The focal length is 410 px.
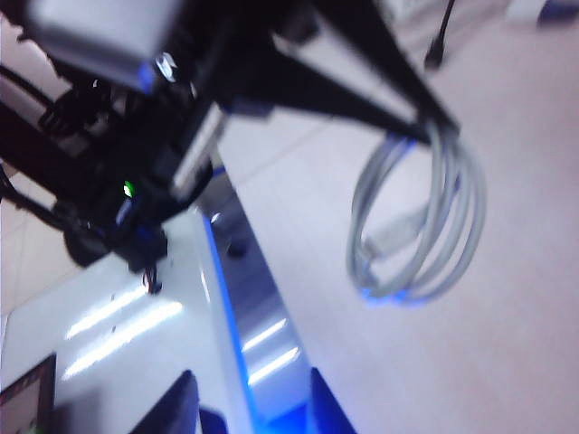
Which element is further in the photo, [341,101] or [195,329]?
[195,329]

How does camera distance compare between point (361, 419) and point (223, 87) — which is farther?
point (361, 419)

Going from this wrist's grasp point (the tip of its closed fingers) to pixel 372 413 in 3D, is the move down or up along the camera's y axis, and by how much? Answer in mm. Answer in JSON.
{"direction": "down", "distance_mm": 130}

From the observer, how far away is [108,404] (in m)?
0.469

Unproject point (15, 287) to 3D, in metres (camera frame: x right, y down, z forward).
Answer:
(-1.438, 0.373, 2.129)

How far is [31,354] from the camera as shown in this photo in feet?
1.861

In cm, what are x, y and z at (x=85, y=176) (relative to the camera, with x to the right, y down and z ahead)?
(-23.2, -4.3, 45.9)

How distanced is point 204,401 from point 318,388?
0.376 m

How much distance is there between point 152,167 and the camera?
0.181 m

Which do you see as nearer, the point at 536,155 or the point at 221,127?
the point at 221,127

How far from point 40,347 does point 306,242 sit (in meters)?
0.404

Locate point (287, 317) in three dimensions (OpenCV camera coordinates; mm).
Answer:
(-8, 108, 436)

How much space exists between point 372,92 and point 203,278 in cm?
33.6

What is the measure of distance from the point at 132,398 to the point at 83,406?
0.072 meters

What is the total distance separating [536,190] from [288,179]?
284 mm

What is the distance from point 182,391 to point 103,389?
477 millimetres

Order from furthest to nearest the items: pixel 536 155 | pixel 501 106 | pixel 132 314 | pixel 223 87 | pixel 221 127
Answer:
pixel 132 314, pixel 501 106, pixel 536 155, pixel 221 127, pixel 223 87

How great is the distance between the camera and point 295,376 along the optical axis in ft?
1.308

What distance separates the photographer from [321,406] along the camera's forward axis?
0.083m

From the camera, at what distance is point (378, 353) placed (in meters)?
0.374

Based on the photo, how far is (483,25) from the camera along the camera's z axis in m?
0.544

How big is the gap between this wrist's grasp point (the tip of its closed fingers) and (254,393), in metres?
0.345

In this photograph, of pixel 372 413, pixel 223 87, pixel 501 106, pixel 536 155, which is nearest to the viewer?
pixel 223 87

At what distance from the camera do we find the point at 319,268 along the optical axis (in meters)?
0.449

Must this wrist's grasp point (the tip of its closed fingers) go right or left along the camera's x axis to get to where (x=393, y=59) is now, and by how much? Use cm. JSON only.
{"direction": "right", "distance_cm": 4.4}

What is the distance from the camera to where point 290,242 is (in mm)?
485

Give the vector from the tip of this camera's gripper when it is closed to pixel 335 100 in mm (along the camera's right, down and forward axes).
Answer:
(24, -80, 56)
